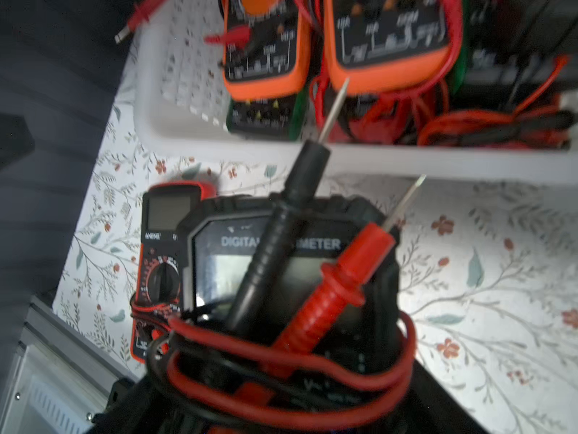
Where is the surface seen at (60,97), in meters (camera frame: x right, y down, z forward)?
(-0.311, -0.151, 0.328)

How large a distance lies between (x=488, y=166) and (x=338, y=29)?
0.396 feet

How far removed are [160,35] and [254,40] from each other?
84 millimetres

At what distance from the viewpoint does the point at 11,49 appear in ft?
0.921

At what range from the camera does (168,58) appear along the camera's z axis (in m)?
0.219

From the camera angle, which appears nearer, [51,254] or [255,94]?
[255,94]

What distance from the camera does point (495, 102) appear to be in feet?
0.542

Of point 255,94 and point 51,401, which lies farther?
point 51,401

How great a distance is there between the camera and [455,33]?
13.9cm

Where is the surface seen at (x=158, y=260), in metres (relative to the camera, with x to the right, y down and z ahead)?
(-0.142, 0.044, 0.267)

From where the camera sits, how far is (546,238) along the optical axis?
7.61 inches

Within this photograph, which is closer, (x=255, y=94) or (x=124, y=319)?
(x=255, y=94)

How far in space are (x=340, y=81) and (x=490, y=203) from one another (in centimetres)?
16.4

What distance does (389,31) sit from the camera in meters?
0.148

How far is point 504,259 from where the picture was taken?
0.201 meters

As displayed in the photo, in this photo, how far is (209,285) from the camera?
8.4 cm

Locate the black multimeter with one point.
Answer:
[291, 263]

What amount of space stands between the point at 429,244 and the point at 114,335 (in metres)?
0.388
